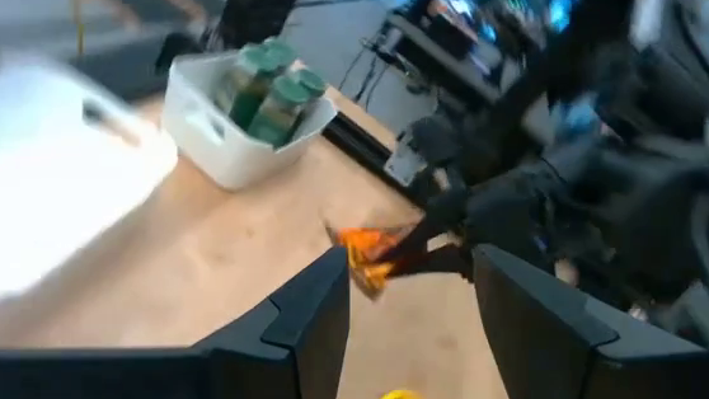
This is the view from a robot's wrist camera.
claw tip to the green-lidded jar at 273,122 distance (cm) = 39.7
